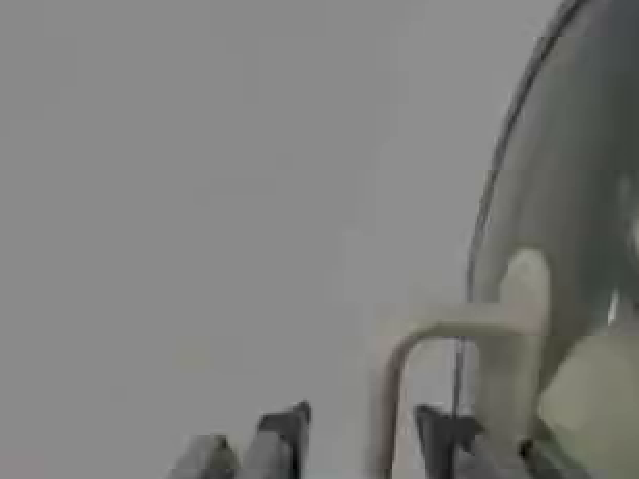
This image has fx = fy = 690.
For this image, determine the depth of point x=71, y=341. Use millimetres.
That's 531 millimetres.
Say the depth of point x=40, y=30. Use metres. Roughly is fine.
That's 0.51 metres.
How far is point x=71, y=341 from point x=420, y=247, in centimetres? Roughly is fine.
Around 28 centimetres.
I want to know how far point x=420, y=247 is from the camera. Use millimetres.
The camera is 535 millimetres from point x=420, y=247.
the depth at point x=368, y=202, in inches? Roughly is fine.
It's about 21 inches away.
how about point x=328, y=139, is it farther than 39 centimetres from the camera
yes
